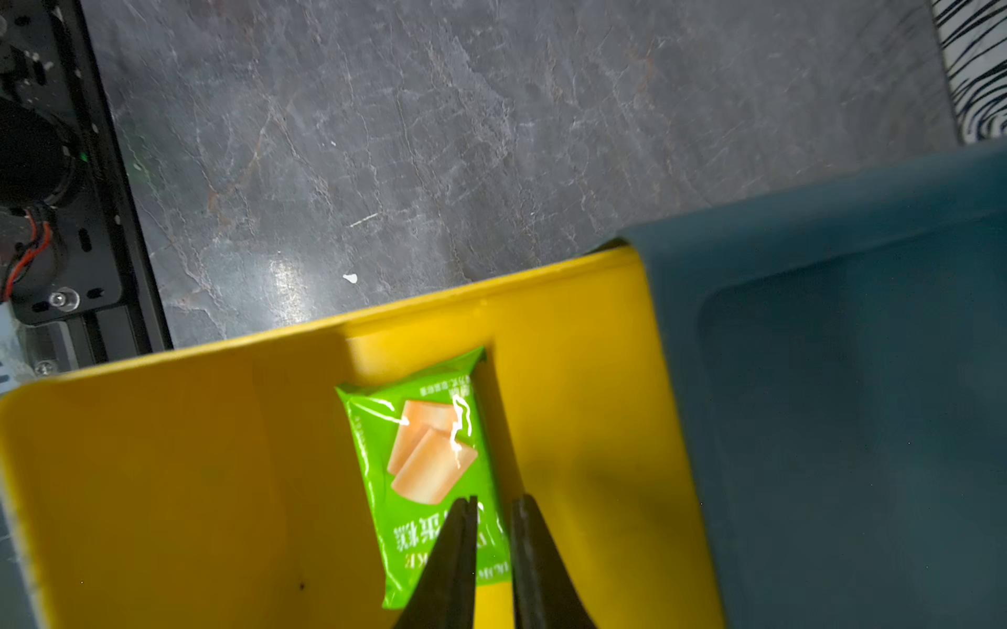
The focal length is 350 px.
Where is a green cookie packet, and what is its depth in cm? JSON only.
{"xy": [414, 420], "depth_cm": 11.4}
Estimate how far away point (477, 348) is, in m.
0.128
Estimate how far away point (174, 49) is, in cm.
26.1
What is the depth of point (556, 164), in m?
0.290
